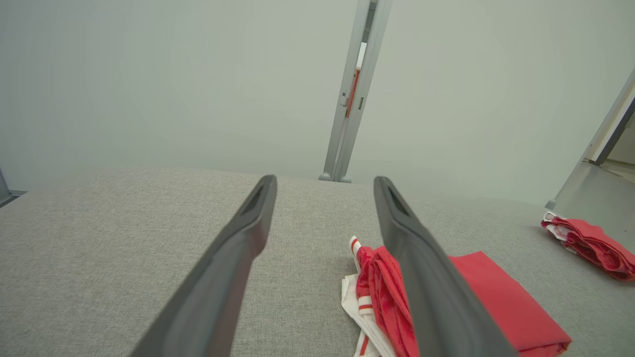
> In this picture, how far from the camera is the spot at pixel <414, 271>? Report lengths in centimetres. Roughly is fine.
7 cm
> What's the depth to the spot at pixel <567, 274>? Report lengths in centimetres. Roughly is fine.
35 cm
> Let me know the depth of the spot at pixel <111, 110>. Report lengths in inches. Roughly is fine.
26 in
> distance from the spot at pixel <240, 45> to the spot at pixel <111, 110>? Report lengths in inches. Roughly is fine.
16 in
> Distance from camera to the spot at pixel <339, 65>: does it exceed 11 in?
yes
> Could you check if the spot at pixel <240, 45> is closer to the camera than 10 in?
no
